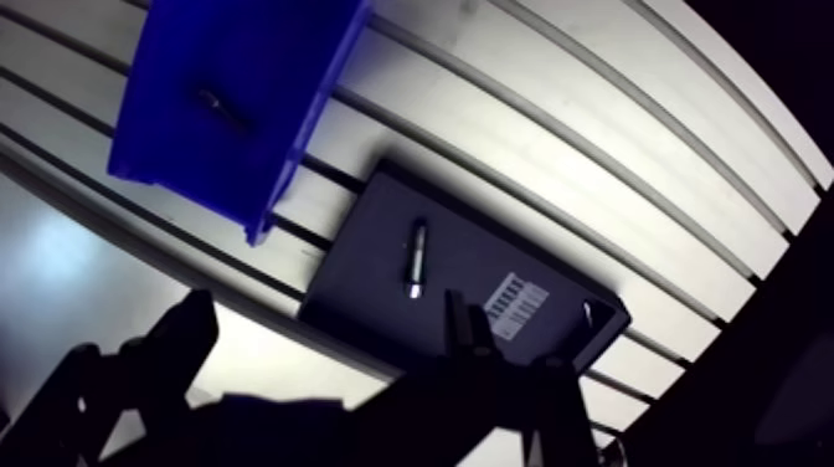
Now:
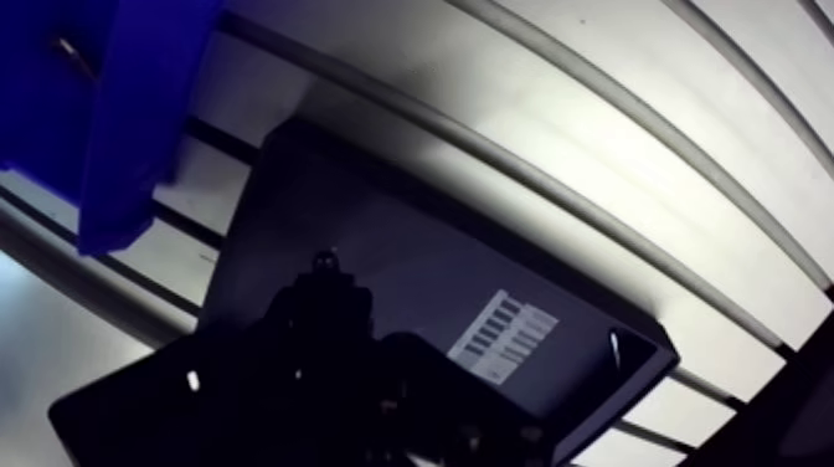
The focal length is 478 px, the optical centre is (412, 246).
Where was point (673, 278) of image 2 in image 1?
[627, 266]
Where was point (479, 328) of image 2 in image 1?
[496, 299]
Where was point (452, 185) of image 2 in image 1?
[482, 205]
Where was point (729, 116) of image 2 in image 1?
[663, 158]
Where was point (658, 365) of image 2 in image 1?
[617, 323]
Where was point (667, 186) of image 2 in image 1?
[620, 205]
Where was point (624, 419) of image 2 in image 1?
[595, 369]
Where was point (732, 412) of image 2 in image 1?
[682, 370]
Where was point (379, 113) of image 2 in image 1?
[438, 159]
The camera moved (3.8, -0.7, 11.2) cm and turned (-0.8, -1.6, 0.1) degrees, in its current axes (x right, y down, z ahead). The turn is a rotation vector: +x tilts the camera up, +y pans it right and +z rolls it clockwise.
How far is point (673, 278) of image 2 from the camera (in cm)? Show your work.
In image 1: (627, 266)
Lens distortion: too large to triangulate
Estimated depth ≈ 21.7 cm
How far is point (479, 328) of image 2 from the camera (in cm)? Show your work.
In image 1: (496, 299)
Lens distortion: small
Without the rotation = (496, 299) rotated by (0.8, 1.6, -0.1) degrees = (510, 292)
Shift in y = 292 - 328 = -36 px
Pixels from centre = 292 - 246 = 46 px
Depth = (focal length * move down - pixels from centre * move ahead) / shift = (478 * (-0.7) - 46 * 11.2) / (-36) = (-334.6 - 515.2) / (-36) = -849.8 / (-36) = 23.6 cm
